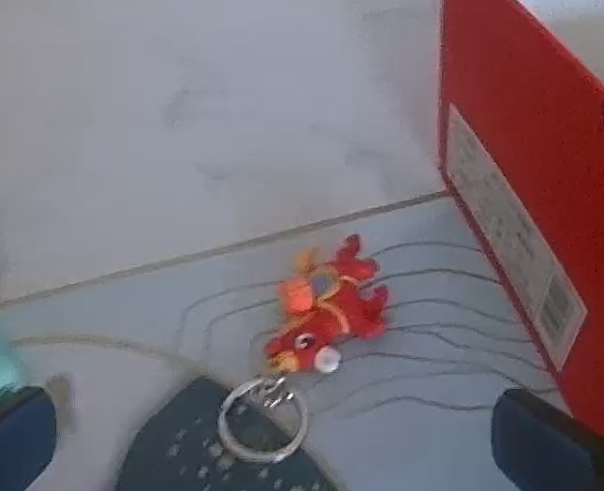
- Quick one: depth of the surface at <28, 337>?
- About 25.9 cm
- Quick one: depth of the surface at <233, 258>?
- About 27.6 cm
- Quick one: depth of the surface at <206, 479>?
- About 21.7 cm
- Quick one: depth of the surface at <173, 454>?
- About 22.4 cm
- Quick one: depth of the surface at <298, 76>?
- About 34.7 cm
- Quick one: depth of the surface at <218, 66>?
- About 35.8 cm
